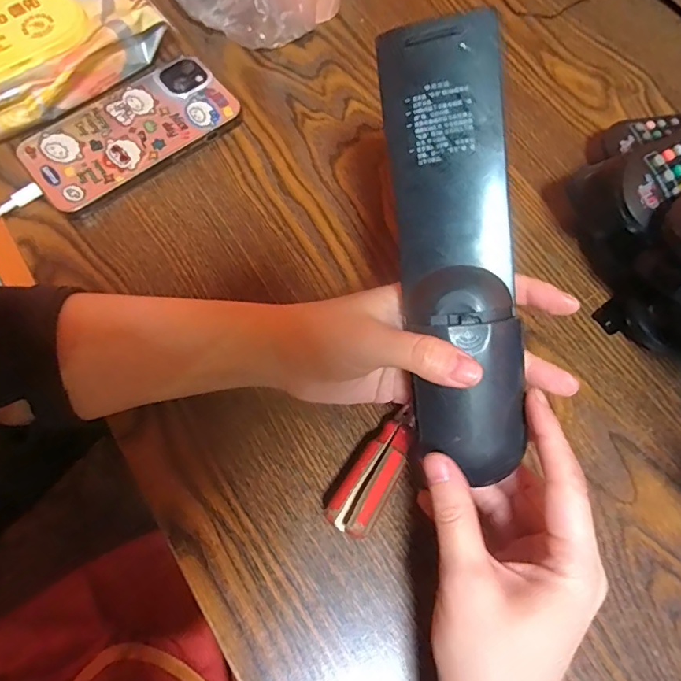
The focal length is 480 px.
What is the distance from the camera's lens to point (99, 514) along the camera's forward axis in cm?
49.8

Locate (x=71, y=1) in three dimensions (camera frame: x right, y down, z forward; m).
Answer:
(-0.197, -0.247, 0.359)

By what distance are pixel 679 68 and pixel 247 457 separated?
1.479 feet

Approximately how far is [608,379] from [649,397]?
0.026m

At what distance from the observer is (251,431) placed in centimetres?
28.2

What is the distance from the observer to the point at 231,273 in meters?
0.321

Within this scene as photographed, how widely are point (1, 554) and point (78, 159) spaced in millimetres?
392

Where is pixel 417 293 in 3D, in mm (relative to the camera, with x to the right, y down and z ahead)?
(36, -22, 222)

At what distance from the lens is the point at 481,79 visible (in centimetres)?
19.6

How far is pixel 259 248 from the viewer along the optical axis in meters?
0.327

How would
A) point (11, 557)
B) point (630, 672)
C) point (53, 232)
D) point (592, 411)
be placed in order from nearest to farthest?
point (630, 672) < point (592, 411) < point (53, 232) < point (11, 557)

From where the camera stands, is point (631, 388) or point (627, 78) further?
point (627, 78)

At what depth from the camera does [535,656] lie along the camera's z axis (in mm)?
179

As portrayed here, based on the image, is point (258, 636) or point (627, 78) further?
point (627, 78)

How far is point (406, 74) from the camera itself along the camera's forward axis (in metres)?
0.205

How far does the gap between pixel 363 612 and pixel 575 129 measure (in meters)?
0.366

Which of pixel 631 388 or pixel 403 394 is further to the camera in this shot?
pixel 631 388

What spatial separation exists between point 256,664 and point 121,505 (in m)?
0.323

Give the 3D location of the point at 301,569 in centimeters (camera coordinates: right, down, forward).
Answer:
(-2.1, 12.2, 25.7)

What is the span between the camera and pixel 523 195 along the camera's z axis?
13.60 inches

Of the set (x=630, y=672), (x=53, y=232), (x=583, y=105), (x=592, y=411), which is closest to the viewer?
(x=630, y=672)

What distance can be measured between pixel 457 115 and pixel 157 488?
241 mm

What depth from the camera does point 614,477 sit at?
0.906ft
